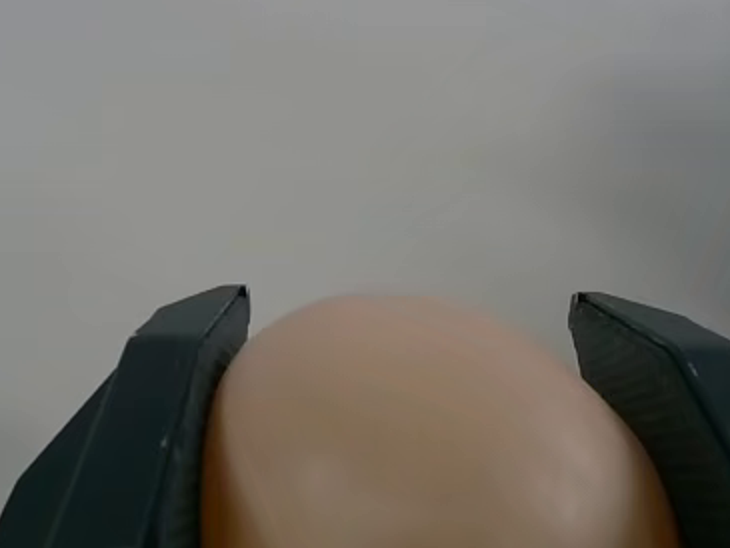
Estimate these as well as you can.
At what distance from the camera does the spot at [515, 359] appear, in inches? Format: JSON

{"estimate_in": 2.9}

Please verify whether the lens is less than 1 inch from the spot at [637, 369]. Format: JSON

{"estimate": false}

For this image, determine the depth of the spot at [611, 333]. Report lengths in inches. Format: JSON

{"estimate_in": 3.4}

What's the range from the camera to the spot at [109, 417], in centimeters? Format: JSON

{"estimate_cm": 6.7}

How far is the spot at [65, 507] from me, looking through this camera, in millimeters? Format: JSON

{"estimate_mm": 61}

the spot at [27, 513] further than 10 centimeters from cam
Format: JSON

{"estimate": false}

